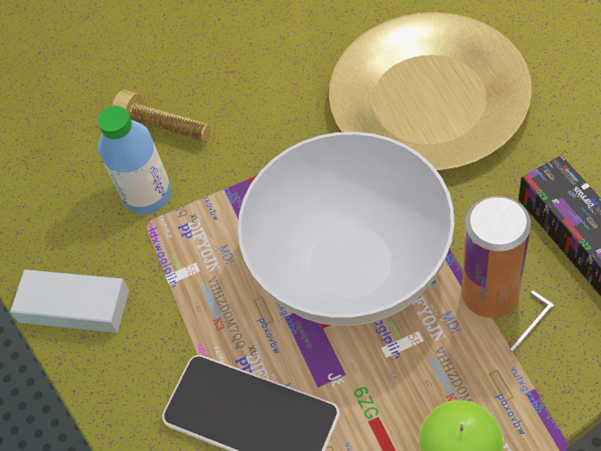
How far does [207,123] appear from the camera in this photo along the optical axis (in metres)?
1.074

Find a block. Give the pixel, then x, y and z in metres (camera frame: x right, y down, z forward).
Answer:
(70, 301), at (-0.223, 0.073, 0.948)

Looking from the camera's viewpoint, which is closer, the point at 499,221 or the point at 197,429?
the point at 499,221

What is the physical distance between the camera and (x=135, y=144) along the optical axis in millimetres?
940

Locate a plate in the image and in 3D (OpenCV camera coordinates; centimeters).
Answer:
(433,87), at (14.2, -14.8, 105.7)

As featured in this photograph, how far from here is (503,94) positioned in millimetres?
1034

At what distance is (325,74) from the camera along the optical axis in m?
1.090

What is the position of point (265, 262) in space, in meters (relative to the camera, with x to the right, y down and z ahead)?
(-0.033, 0.035, 0.932)

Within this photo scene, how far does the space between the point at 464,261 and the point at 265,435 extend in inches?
9.20

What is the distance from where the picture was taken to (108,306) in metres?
0.940

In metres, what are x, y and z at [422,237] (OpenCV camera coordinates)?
(0.116, 0.012, 0.941)

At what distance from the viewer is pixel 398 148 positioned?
93.1 cm

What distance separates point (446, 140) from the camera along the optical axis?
3.345 feet

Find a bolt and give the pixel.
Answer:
(160, 116)

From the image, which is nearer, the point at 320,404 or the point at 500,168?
the point at 320,404

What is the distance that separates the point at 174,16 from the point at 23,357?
1.005m

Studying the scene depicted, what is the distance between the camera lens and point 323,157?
96.1cm

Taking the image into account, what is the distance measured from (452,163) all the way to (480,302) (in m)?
0.161

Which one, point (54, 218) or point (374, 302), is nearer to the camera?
point (374, 302)

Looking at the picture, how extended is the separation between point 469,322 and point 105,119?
390 mm
